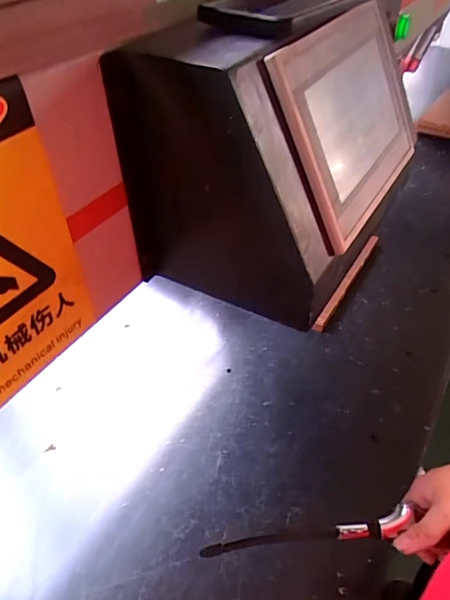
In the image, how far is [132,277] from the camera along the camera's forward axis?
42.5 cm

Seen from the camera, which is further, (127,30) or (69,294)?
(69,294)

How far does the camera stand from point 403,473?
0.620 metres

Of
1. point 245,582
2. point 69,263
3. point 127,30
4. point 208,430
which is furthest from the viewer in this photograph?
point 208,430

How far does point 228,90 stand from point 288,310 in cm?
17.1

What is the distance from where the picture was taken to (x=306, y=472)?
622mm

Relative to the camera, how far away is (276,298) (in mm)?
372

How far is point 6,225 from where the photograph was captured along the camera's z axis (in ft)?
0.926

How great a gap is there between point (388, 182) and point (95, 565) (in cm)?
52.2

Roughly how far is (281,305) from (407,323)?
1.833 ft

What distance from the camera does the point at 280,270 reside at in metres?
0.353

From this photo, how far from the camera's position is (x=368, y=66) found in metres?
0.433

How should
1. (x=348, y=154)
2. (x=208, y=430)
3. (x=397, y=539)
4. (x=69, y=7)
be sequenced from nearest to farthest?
(x=69, y=7)
(x=348, y=154)
(x=397, y=539)
(x=208, y=430)

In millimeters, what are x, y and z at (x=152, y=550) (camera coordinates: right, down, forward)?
(-84, 290, 551)

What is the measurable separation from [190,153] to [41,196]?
0.341ft

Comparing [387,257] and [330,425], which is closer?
[330,425]

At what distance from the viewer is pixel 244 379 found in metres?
0.745

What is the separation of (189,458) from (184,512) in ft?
0.248

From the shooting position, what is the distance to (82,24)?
24.5 centimetres

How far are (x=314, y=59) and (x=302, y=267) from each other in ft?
0.515

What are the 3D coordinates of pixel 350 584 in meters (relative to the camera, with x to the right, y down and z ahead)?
(0.140, 0.316, 0.523)

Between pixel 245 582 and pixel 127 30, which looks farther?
pixel 245 582

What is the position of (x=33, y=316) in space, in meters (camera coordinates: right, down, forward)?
(-0.132, 0.011, 0.328)
